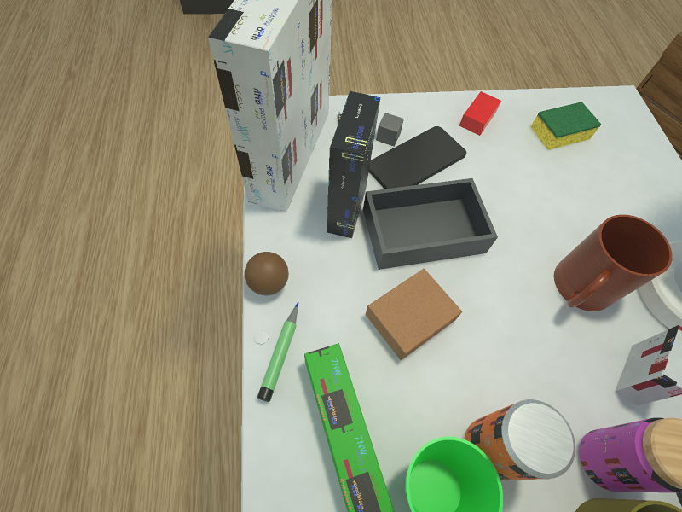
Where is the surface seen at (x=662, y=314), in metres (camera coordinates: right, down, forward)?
(0.426, 0.077, 0.556)

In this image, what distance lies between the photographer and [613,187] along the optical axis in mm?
678

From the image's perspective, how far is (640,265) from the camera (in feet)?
1.765

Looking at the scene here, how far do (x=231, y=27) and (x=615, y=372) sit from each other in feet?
1.958

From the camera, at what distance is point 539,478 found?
364 millimetres

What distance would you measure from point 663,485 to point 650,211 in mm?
440

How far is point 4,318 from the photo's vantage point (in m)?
1.337

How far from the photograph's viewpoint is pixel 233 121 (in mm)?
488

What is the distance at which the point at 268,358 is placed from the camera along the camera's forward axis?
20.41 inches

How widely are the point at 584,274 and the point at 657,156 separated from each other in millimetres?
356

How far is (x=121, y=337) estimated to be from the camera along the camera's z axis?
1326mm

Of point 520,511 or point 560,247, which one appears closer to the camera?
point 520,511

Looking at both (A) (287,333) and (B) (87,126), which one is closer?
(A) (287,333)

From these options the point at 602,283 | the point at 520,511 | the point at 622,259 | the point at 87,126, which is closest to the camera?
the point at 520,511

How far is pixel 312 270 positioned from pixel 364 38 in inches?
74.67

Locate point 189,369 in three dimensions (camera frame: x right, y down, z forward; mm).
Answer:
(-465, 349, 1288)

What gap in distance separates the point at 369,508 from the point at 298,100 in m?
0.468

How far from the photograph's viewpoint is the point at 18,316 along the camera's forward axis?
4.405ft

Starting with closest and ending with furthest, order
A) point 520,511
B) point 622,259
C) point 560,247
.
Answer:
point 520,511 < point 622,259 < point 560,247

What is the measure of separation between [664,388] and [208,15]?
2.398m

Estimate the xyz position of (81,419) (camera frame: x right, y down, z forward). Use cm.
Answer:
(-74.7, 47.0, 120.7)

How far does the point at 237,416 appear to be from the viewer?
1231 millimetres
